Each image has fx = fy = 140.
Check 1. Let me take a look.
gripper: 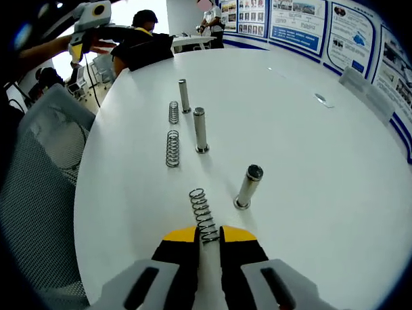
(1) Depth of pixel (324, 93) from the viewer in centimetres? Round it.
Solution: 32 cm
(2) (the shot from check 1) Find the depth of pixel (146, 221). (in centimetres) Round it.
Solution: 12 cm
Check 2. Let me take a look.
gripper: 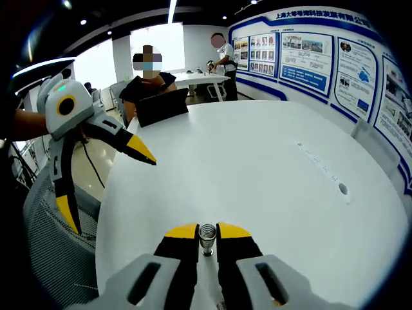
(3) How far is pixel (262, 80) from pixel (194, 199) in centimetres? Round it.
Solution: 340 cm
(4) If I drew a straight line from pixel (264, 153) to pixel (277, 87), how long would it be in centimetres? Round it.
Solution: 278 cm
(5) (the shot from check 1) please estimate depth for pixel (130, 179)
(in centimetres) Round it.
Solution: 16 cm
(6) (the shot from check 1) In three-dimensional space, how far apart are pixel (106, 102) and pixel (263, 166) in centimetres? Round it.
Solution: 42 cm
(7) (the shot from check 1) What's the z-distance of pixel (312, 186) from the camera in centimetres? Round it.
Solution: 14 cm
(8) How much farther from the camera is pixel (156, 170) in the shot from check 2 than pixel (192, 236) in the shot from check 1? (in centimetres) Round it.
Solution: 23 cm
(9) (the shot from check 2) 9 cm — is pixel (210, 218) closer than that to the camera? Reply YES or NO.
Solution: NO
